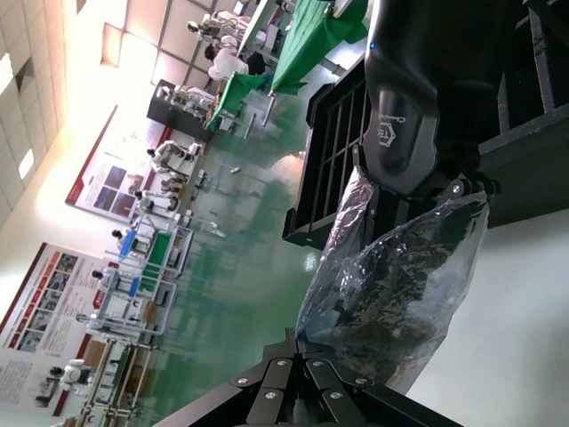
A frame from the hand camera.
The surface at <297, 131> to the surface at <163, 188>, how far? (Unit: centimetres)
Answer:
225.8 cm.
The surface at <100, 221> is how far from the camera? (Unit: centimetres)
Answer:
723.9 cm.
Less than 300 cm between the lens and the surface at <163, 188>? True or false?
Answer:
False.
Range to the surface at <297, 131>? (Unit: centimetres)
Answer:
376.4 cm.
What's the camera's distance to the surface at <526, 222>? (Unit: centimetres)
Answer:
40.9 cm.
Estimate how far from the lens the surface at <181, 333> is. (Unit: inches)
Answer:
201.2 in.
